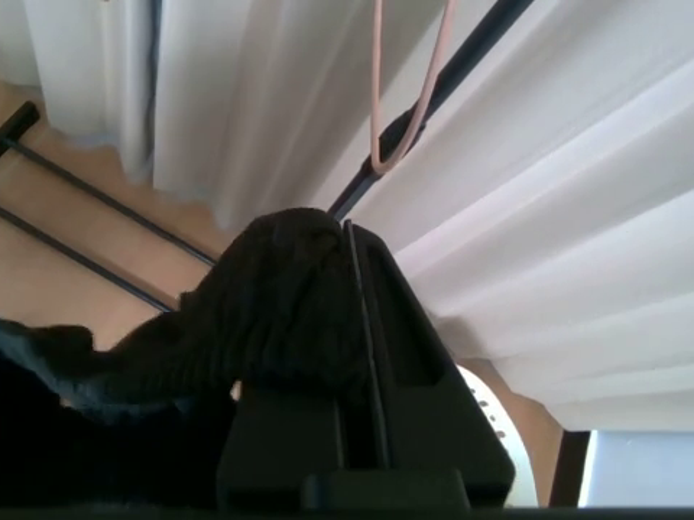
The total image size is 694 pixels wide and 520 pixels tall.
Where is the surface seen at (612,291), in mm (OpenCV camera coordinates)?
(463, 55, 869)

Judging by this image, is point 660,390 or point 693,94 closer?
point 693,94

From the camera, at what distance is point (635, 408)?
1.175 meters

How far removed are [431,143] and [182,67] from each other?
1.484ft

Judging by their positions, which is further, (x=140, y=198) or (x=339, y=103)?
(x=140, y=198)

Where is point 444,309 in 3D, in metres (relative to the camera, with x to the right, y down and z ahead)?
(0.227, 0.118, 1.132)

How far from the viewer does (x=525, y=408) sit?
4.647 ft

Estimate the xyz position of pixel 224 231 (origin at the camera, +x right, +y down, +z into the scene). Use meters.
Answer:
(-0.331, -0.076, 1.254)

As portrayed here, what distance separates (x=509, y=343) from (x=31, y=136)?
133.1cm

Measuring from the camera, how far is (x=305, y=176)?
0.962 m

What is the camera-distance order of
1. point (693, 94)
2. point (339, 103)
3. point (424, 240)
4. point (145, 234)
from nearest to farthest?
1. point (693, 94)
2. point (339, 103)
3. point (424, 240)
4. point (145, 234)

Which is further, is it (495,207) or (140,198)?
(140,198)

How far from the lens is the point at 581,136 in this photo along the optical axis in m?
0.622

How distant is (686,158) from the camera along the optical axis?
0.608 m

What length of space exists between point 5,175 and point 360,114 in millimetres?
930

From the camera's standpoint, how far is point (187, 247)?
3.899 feet

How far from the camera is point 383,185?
0.972 metres

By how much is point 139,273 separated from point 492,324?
2.863 ft

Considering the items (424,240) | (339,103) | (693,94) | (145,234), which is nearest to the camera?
(693,94)

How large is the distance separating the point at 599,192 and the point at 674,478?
30.59 inches

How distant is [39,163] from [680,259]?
52.94 inches

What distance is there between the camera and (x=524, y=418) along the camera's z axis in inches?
55.18

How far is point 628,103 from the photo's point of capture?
0.565m
